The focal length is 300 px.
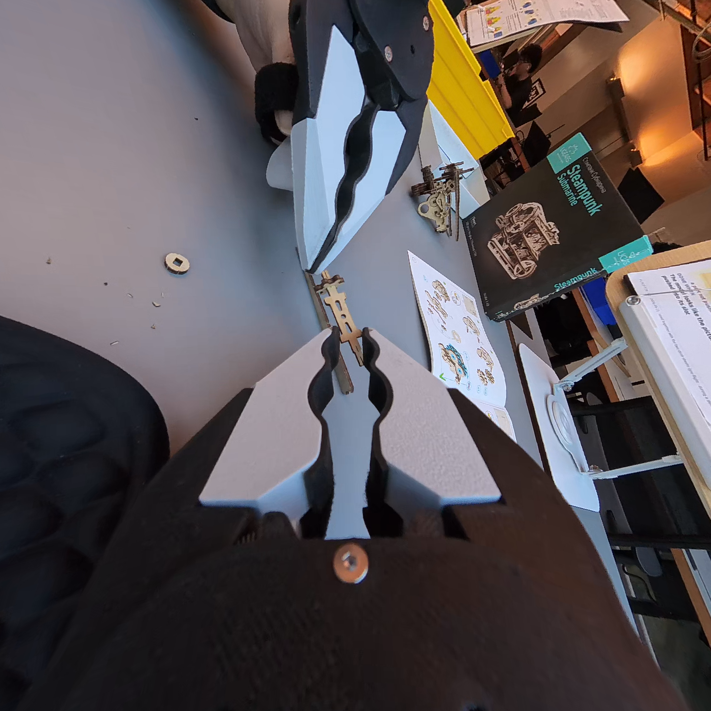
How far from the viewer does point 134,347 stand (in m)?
0.120

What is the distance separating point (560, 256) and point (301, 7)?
0.351m

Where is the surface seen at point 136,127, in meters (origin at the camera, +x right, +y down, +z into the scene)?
(-0.114, -0.118, 0.155)

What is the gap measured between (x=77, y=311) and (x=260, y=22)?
0.186 metres

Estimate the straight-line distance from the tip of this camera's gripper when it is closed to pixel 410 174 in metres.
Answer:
0.356

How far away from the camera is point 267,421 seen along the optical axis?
3.26 inches

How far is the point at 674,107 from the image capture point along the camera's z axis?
4.768 metres

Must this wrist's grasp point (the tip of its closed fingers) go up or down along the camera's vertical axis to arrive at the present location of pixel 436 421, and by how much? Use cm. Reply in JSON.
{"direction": "down", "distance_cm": 3.2}

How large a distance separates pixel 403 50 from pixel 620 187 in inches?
88.88

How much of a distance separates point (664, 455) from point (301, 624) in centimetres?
142.2

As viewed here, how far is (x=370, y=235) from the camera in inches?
10.90

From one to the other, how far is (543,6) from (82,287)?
151.0cm

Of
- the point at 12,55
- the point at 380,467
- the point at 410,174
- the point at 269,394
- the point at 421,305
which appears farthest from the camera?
the point at 410,174

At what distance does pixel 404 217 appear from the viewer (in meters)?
0.343

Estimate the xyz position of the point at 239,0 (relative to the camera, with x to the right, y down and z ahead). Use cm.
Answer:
(-6.7, -20.5, 17.2)

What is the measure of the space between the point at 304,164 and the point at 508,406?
0.329 m

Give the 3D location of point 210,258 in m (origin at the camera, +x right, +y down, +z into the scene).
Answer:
(-0.076, -0.051, 0.157)

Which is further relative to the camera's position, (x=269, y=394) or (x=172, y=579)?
(x=269, y=394)

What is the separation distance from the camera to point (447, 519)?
6.2cm

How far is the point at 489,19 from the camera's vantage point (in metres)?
0.986

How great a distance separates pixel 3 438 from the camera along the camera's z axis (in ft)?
0.254

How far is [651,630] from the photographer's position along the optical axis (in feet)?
9.143

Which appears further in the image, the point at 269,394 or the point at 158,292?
the point at 158,292

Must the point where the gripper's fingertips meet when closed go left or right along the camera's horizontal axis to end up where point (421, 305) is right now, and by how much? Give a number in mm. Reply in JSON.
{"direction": "right", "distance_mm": 66}

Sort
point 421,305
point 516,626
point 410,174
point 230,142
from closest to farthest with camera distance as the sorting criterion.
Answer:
1. point 516,626
2. point 230,142
3. point 421,305
4. point 410,174

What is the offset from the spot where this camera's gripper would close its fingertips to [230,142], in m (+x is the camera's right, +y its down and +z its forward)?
(-0.081, -0.128, 0.044)

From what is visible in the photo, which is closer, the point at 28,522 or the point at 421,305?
the point at 28,522
